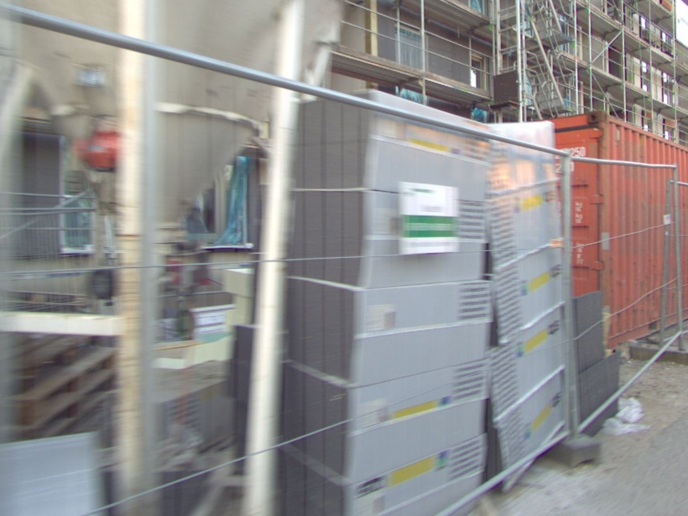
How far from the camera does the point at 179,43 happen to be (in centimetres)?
136

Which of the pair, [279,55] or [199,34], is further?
[279,55]

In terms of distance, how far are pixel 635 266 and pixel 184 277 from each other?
5.61m

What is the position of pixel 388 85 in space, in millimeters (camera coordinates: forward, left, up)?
(2167, -178, 662)

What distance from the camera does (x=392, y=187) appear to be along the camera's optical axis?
94.6 inches

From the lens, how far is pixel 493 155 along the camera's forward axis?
10.2 ft

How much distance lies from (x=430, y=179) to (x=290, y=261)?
771 mm

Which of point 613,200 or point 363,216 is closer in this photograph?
point 363,216

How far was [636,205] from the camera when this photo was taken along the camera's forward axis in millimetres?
6845

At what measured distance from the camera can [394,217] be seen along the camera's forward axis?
2.46 meters

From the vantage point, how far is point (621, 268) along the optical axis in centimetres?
648

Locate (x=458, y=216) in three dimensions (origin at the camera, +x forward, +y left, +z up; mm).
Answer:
(2720, -555, 198)

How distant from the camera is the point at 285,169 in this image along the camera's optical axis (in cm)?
271

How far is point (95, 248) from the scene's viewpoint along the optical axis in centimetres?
840

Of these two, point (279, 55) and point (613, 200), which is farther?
point (613, 200)

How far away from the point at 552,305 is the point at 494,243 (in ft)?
12.5

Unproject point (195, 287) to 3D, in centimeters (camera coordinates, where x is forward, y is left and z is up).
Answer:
(365, 100, -18)

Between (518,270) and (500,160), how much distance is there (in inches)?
24.6

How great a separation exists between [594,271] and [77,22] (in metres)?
6.08

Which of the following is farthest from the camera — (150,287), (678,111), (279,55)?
(678,111)

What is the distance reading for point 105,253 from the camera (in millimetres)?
8677

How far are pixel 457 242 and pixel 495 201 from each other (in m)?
0.58

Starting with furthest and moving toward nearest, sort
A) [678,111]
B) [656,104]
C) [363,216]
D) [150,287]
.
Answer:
[678,111], [656,104], [150,287], [363,216]
